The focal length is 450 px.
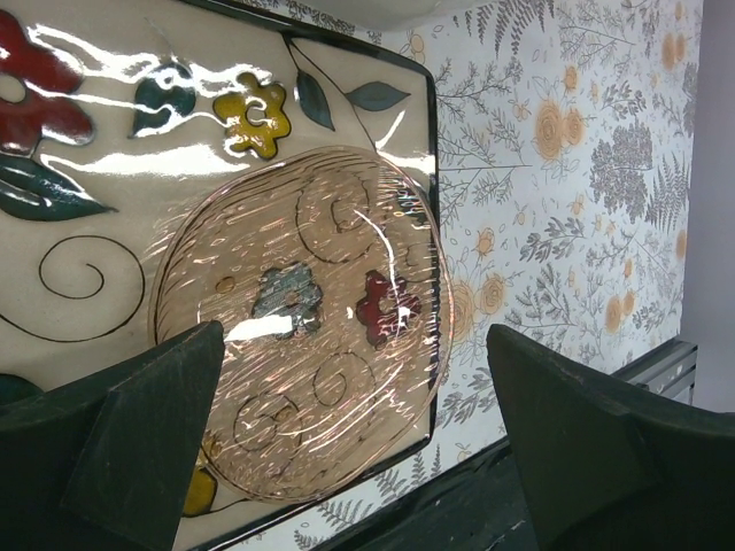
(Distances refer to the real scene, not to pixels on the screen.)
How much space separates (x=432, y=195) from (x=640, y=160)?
0.35 m

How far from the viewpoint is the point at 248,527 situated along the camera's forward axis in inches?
7.48

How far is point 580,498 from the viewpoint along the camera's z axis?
0.09 metres

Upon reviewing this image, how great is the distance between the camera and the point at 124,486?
88 mm

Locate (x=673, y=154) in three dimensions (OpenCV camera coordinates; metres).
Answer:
(0.379, -0.151, 0.535)

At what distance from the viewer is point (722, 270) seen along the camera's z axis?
0.61 m

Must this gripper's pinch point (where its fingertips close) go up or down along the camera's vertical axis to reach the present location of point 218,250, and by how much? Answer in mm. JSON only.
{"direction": "up", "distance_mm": 30}

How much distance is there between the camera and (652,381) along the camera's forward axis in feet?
1.83

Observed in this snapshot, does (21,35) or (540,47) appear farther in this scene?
(540,47)

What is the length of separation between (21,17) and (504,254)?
289 mm

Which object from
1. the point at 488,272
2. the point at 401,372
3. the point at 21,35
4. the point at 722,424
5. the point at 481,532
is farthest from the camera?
the point at 481,532

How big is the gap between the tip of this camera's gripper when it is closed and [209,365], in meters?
0.05

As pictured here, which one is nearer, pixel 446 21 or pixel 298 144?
pixel 298 144

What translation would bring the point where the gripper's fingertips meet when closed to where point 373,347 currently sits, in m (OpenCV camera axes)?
(0.009, 0.017, 0.087)

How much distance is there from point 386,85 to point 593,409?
7.30 inches

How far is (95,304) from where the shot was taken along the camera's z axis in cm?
15.4

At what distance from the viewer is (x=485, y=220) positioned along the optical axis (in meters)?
0.31

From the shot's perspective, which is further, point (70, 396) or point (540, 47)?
point (540, 47)

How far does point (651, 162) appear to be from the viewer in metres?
0.49

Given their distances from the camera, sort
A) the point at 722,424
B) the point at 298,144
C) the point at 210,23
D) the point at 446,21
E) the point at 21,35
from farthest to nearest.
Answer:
1. the point at 446,21
2. the point at 298,144
3. the point at 210,23
4. the point at 21,35
5. the point at 722,424

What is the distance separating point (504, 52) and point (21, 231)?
0.983 ft

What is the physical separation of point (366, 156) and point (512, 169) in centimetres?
14.7

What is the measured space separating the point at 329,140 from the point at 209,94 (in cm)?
5.8

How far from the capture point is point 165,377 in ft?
0.35

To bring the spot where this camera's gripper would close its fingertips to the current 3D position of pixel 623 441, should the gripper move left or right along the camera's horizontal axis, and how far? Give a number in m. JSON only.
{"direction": "right", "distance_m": 0.045}

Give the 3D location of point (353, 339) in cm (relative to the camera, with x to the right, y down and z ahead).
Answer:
(-0.3, 3.0, 22.8)

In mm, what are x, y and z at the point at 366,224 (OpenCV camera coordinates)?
(4, -28, 227)
